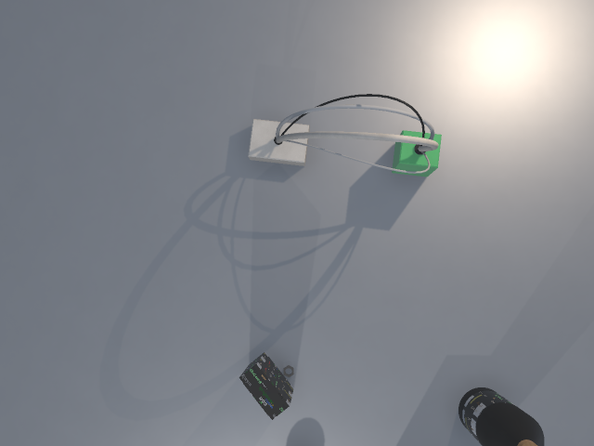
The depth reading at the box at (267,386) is 1.21 m.
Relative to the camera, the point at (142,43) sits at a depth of 1.44 m.
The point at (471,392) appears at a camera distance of 1.36 m.
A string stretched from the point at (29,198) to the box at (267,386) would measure 0.62 m.
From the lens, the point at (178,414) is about 1.39 m away.
